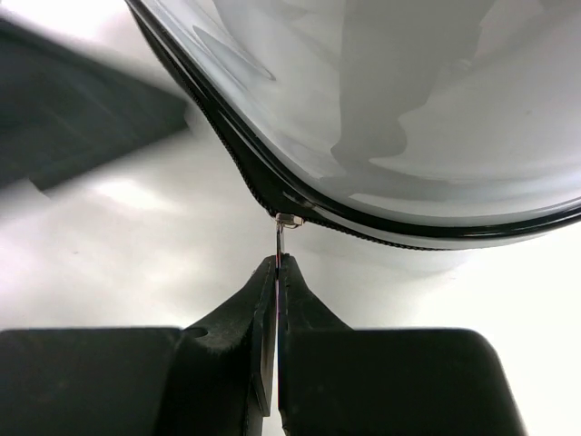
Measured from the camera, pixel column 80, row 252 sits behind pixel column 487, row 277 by 89 mm.
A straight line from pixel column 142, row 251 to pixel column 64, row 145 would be 113 mm long.
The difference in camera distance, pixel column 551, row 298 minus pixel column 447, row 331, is 152 mm.
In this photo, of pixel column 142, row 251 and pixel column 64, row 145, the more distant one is pixel column 142, row 251.
